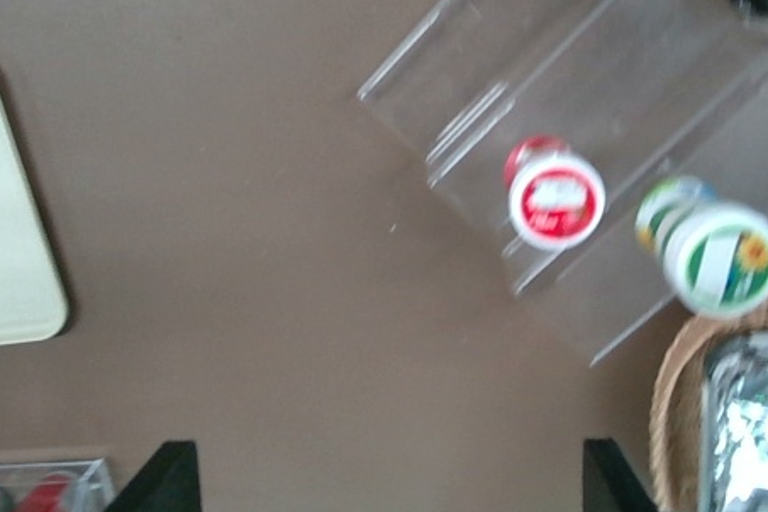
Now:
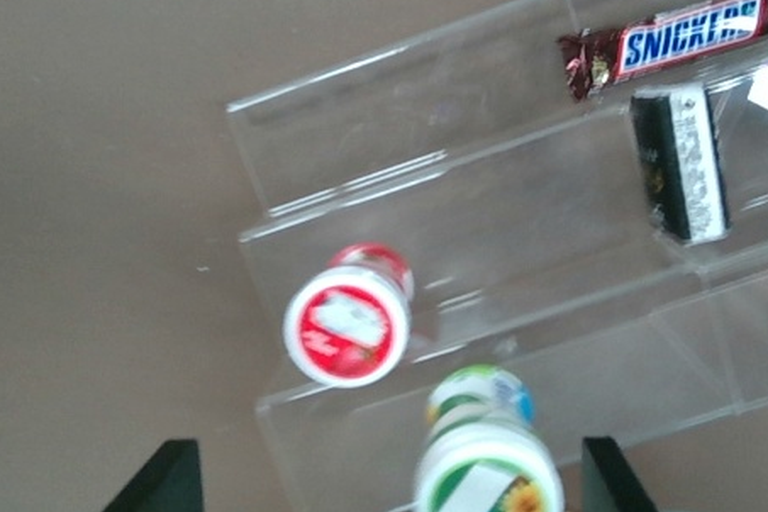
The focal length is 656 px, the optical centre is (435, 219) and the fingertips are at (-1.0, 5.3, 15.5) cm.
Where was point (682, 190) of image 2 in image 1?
out of view
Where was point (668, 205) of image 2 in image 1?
out of view
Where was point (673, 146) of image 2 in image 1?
out of view
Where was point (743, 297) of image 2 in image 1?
out of view
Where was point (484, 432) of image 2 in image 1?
[700, 217]
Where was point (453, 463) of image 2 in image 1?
[691, 248]
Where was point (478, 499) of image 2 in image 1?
[720, 261]
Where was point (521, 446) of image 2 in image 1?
[733, 212]
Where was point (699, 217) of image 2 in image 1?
out of view
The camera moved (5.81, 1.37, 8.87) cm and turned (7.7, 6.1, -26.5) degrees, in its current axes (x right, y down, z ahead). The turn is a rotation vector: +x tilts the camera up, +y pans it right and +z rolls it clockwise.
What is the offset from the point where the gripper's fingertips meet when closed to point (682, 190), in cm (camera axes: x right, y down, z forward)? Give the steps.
Match in image 1: out of view, so can't triangulate
Depth by eye ~ 31.4 cm
Right of the camera = (x - centre x) * depth / focal length = (682 - 435) * 31.4 / 656 = 11.8 cm
Down from the camera = (y - centre y) * depth / focal length = (190 - 219) * 31.4 / 656 = -1.4 cm
From the fingertips = (right, down, depth) - fingertips = (11.8, -1.4, 31.4) - (-1.0, 5.3, 15.5) = (12.8, -6.7, 15.9) cm
Is that point where the fingertips would close? no
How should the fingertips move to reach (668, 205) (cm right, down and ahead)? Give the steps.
Match in image 1: out of view, so can't triangulate
Depth by eye ~ 32.6 cm
Right of the camera = (x - centre x) * depth / focal length = (668 - 435) * 32.6 / 656 = 11.6 cm
Down from the camera = (y - centre y) * depth / focal length = (205 - 219) * 32.6 / 656 = -0.7 cm
From the fingertips = (right, down, depth) - fingertips = (11.6, -0.7, 32.6) - (-1.0, 5.3, 15.5) = (12.6, -6.0, 17.1) cm
Is that point where the fingertips would close? no
